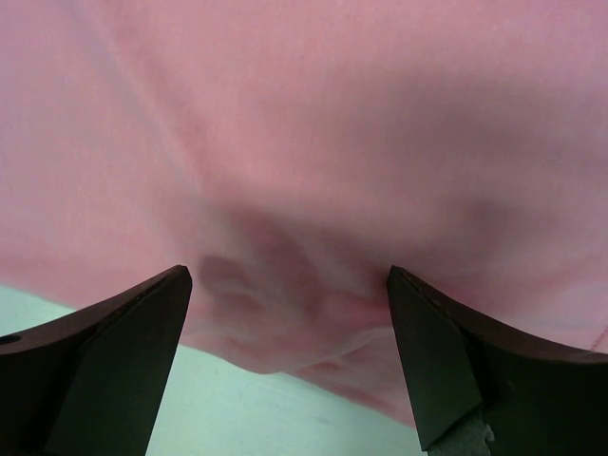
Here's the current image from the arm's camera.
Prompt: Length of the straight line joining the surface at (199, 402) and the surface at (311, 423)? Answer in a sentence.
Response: The direct distance between the surface at (199, 402) and the surface at (311, 423) works out to 7 cm.

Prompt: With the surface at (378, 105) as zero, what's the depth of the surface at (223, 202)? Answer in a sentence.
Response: Compared with the surface at (378, 105), the surface at (223, 202) is farther from the lens by 3 cm.

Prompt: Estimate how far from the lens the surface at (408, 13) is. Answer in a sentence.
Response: The z-distance from the camera to the surface at (408, 13) is 11 cm.

